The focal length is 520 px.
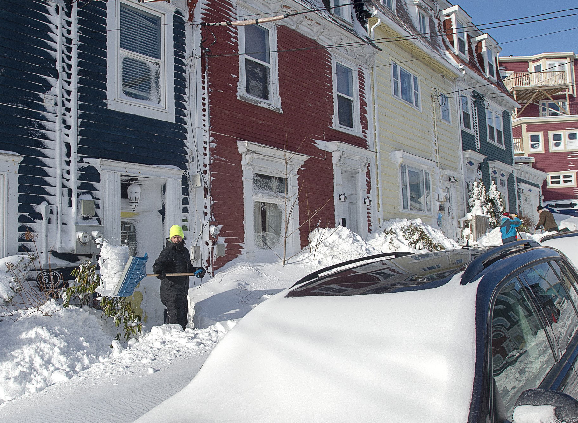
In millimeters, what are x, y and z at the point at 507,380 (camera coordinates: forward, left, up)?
(2177, -908, -706)

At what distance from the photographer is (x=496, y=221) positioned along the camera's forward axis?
19.5m

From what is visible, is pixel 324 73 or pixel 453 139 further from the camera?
pixel 453 139

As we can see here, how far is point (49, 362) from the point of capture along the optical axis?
5.27 metres

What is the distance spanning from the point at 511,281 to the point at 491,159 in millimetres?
21878

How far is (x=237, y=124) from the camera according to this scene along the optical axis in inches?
424

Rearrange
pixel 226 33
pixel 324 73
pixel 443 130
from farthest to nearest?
pixel 443 130
pixel 324 73
pixel 226 33

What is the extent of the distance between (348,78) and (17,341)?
11197 millimetres

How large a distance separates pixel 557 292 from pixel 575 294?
396mm

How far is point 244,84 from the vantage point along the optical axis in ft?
36.4

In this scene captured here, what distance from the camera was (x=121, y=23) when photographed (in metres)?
9.10

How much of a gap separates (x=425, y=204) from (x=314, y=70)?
6499 mm

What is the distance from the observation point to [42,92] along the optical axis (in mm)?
7864

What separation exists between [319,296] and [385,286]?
352 millimetres

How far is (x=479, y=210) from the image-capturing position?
60.6ft

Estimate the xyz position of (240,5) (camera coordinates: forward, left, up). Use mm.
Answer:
(11277, 1054, 4412)

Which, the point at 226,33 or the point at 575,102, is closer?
the point at 226,33

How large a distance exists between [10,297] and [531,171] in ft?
93.6

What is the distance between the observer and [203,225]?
9793mm

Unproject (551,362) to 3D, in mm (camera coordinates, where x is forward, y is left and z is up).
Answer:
(2584, -1285, -743)

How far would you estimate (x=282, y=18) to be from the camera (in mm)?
10230

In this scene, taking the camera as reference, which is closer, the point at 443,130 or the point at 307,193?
the point at 307,193

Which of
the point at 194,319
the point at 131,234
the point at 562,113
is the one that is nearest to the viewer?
the point at 194,319
